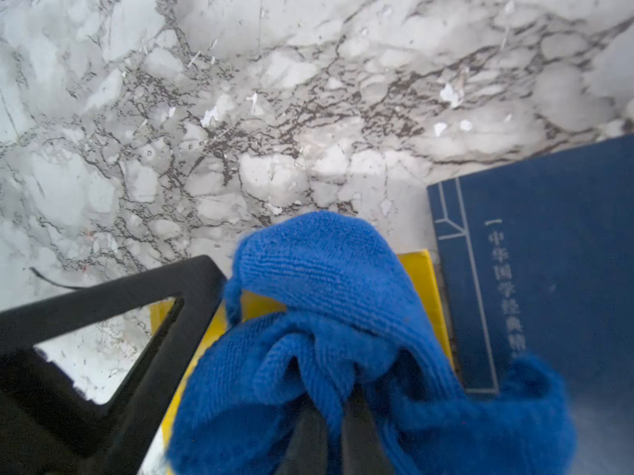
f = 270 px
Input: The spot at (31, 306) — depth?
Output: Approx. 70 mm
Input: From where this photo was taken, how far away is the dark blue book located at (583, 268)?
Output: Approx. 76 mm
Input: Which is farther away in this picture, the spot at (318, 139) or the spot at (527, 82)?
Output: The spot at (318, 139)
